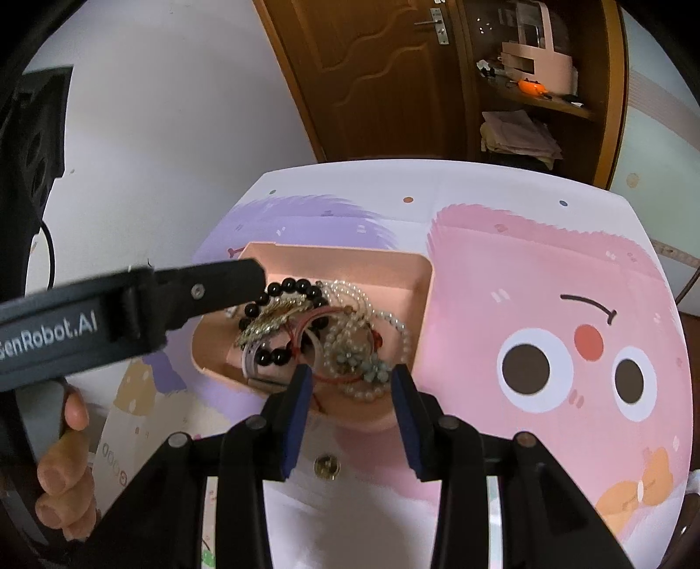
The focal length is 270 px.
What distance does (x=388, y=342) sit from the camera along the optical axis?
0.667ft

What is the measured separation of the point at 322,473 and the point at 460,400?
109 millimetres

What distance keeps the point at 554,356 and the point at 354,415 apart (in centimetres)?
16.0

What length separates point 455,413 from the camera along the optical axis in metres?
0.161

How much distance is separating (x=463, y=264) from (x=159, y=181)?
0.879m

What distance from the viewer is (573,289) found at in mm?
185

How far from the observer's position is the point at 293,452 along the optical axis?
0.075 meters

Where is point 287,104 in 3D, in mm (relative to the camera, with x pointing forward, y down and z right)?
(1077, -1013, -327)

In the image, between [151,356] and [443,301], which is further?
[151,356]

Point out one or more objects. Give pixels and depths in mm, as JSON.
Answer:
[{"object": "pale flower charm", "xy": [372, 367], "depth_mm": 177}]

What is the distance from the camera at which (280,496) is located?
15.1 centimetres

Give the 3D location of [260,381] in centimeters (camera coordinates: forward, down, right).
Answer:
(19.5, 6.2, -7.0)

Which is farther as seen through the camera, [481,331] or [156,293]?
[481,331]

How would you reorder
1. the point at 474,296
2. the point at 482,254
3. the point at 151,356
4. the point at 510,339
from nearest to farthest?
1. the point at 510,339
2. the point at 474,296
3. the point at 482,254
4. the point at 151,356

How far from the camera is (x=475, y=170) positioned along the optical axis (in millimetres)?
317

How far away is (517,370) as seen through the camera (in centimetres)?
16.5

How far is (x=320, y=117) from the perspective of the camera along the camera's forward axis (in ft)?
3.919

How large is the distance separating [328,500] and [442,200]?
321 mm
